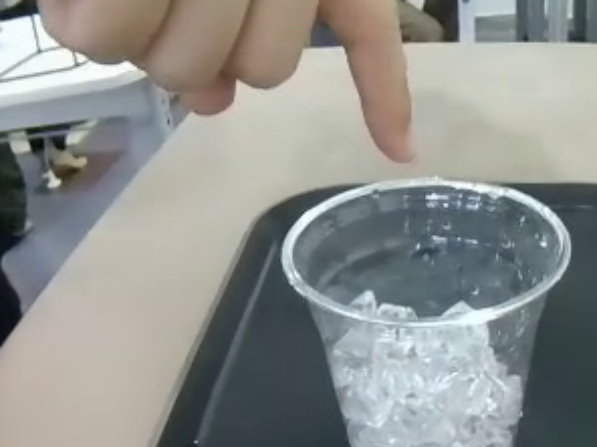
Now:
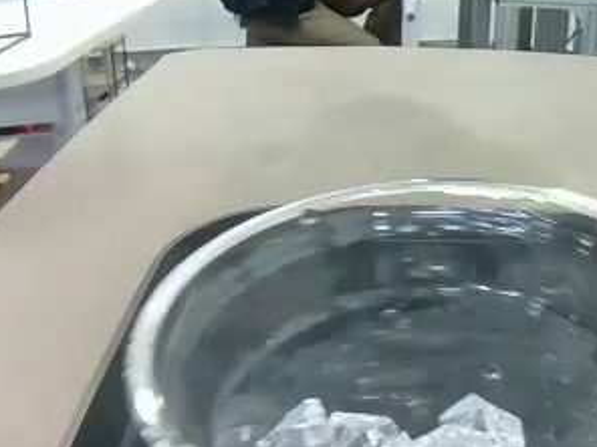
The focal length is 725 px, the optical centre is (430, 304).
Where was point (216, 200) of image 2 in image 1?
[289, 181]
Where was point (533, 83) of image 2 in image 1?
[552, 74]
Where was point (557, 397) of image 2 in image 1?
[484, 292]
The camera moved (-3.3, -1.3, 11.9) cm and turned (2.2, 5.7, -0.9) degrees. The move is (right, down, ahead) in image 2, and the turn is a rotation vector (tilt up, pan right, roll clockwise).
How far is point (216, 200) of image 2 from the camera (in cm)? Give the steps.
Match in image 1: (289, 181)
Lens distortion: too large to triangulate
Depth by eye: about 38.5 cm
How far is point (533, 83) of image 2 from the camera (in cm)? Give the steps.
Match in image 1: (552, 74)
Lens distortion: too large to triangulate
Depth by eye: about 60.4 cm
